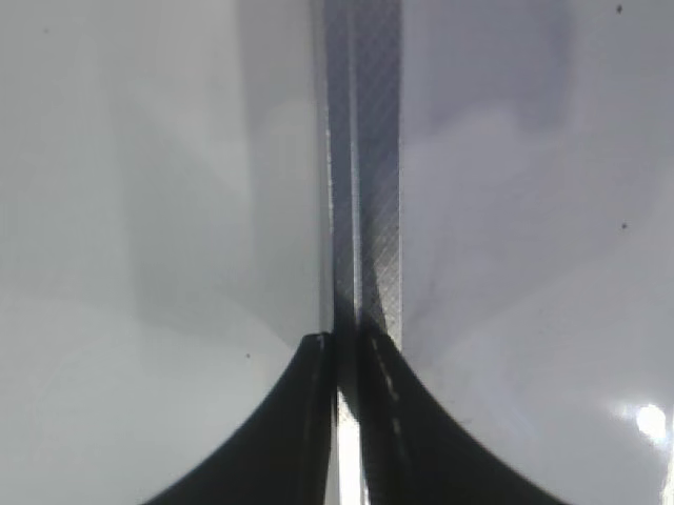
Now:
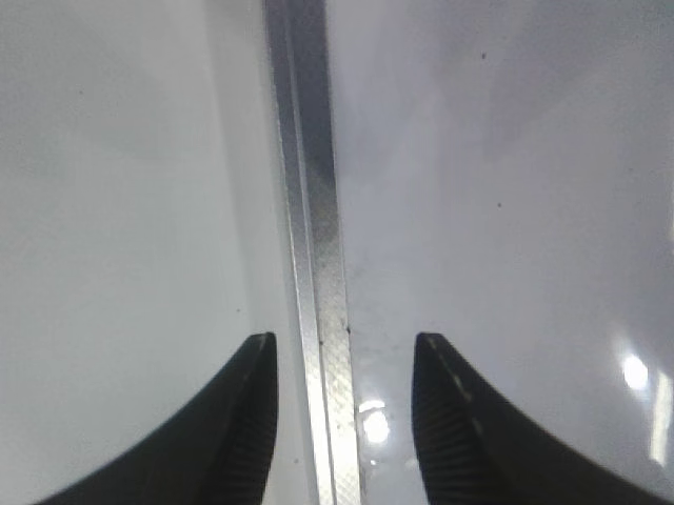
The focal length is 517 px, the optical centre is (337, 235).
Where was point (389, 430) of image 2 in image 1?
out of view
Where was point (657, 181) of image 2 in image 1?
out of view
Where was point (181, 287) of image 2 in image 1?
[172, 319]
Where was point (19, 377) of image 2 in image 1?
out of view
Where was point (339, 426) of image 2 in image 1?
out of view
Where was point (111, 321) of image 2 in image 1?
[69, 362]
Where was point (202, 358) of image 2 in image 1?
[195, 420]
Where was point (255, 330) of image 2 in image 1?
[271, 385]
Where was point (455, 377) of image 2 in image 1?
on the gripper
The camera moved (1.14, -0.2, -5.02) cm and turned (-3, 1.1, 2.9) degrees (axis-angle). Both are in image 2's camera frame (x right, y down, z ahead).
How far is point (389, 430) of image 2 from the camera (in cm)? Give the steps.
Match in image 1: out of view, so can't triangulate
Estimated depth ≈ 19.7 cm
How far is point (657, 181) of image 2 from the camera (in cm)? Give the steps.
Match in image 1: out of view, so can't triangulate
Estimated depth ≈ 18.3 cm
